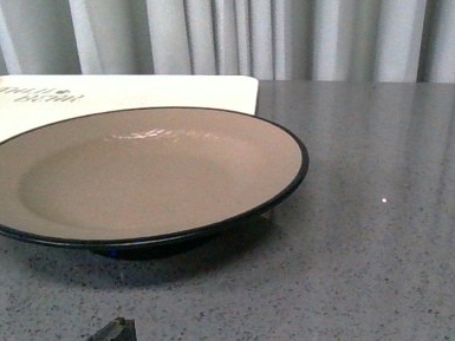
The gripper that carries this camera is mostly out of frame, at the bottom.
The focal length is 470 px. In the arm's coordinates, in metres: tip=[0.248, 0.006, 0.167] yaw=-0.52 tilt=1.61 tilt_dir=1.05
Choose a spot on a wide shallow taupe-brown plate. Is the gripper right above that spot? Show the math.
Wide shallow taupe-brown plate: pixel (123, 181)
Where the gripper would land: below the image
Gap right in the image ~ -0.130 m
Gap up in the image ~ 0.255 m
Image right, in the arm's axes = (cos(yaw), sin(yaw)) = (cos(-0.52), sin(-0.52)) = (0.868, -0.497)
Image up, in the arm's axes = (-sin(yaw), cos(yaw)) = (0.497, 0.868)
Move = gap right * image right + gap up * image up = -0.130 * (0.868, -0.497) + 0.255 * (0.497, 0.868) = (0.014, 0.286) m
Target = tip + move = (0.248, 0.006) + (0.014, 0.286) = (0.262, 0.292) m
Distance to move = sqrt(0.014**2 + 0.286**2) = 0.286 m
Lined up (within 0.02 m)? 0.286 >= 0.02, so no
